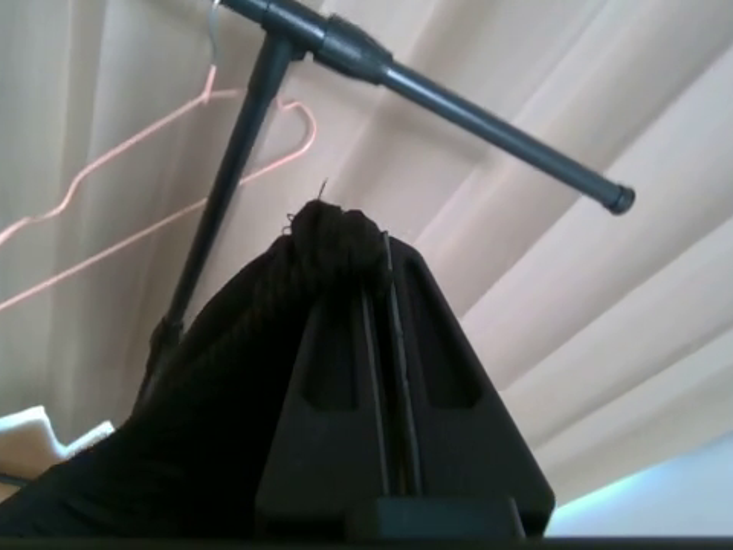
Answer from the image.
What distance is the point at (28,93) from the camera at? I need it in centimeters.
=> 58.5 centimeters
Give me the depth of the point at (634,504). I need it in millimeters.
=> 1095 millimeters
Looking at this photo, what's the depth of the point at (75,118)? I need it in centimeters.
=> 61.2 centimeters
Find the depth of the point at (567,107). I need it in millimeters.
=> 567 millimeters
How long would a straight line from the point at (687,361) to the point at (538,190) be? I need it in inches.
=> 16.8 inches
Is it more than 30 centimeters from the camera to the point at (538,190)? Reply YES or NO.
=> YES
